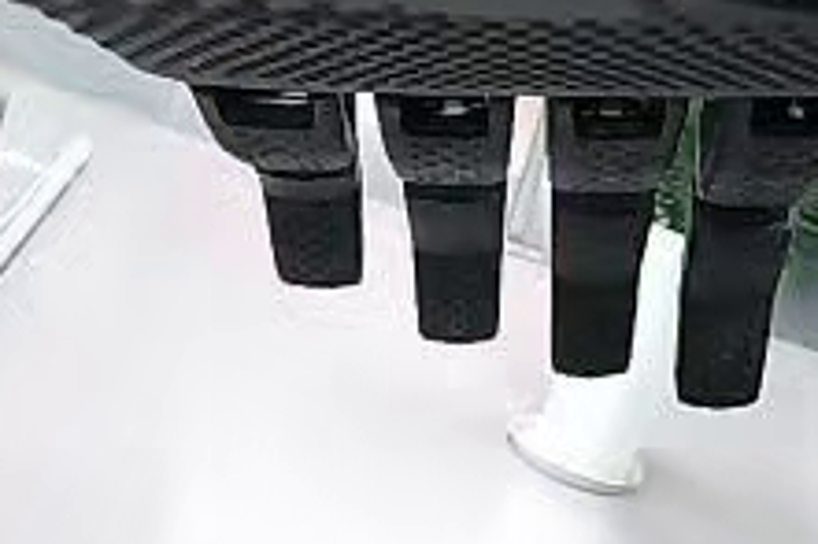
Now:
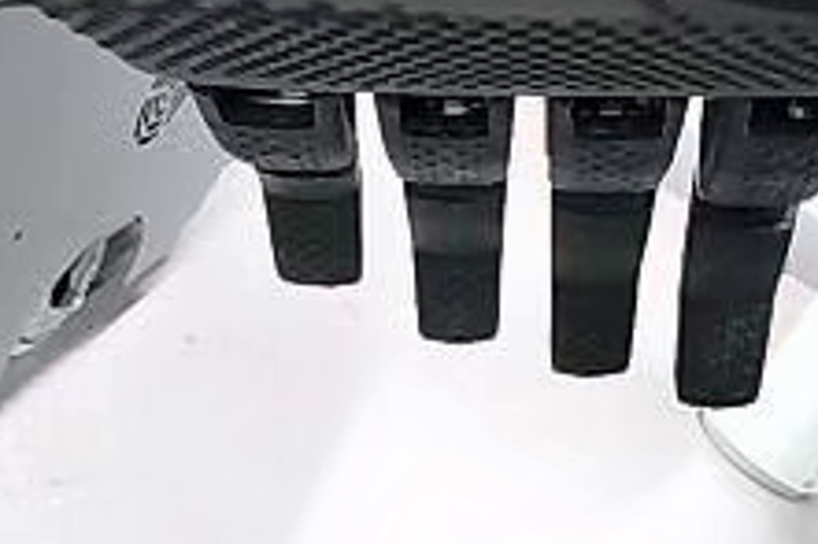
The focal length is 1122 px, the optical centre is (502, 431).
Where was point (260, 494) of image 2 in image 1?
out of view
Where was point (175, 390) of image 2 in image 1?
out of view
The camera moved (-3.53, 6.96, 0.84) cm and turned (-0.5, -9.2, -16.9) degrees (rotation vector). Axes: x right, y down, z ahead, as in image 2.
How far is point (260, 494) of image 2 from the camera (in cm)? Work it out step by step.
Match in image 1: out of view, so can't triangulate
Estimated depth ≈ 101.0 cm
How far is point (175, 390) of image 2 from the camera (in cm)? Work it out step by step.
Match in image 1: out of view, so can't triangulate
Estimated depth ≈ 106.5 cm
